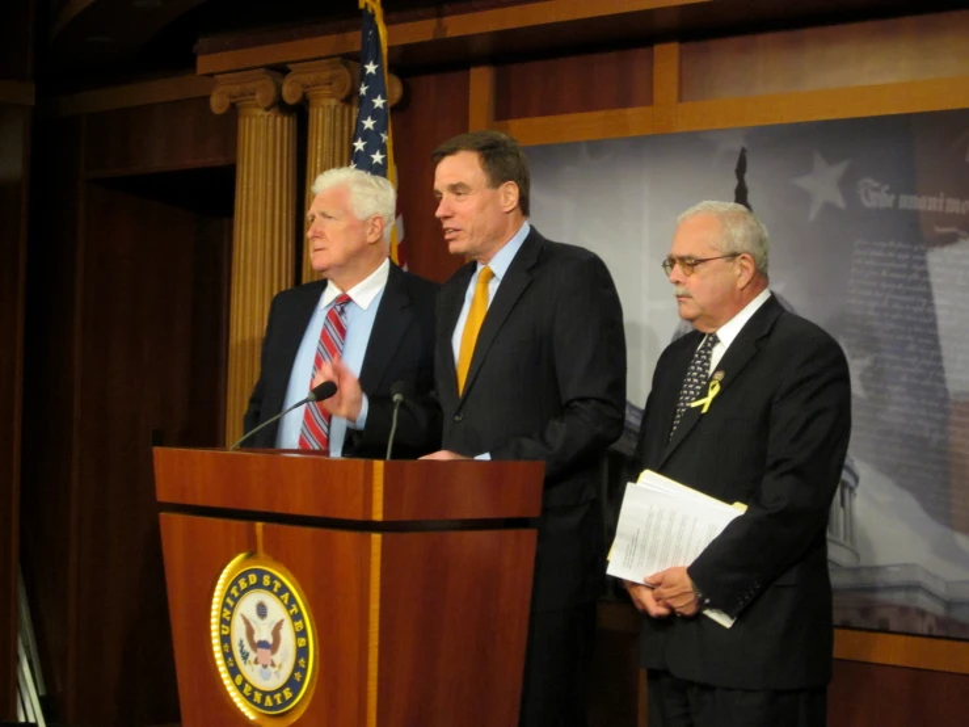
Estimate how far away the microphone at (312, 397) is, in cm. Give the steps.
Opposite edges: (230, 447), (337, 388)
True size across the line of sight ≈ 24.9 cm
Size in pixels = sqrt((337 - 230)^2 + (447 - 388)^2) = 122 px
Focal length ≈ 1340 px
Depth = focal length * true size / size in pixels = 1340 * 24.9 / 122 = 273.5 cm
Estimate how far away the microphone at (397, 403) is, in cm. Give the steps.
Opposite edges: (398, 382), (391, 458)
True size across the line of sight ≈ 14.8 cm
Size in pixels = sqrt((398 - 391)^2 + (458 - 382)^2) = 76 px
Depth = focal length * true size / size in pixels = 1340 * 14.8 / 76 = 260.9 cm
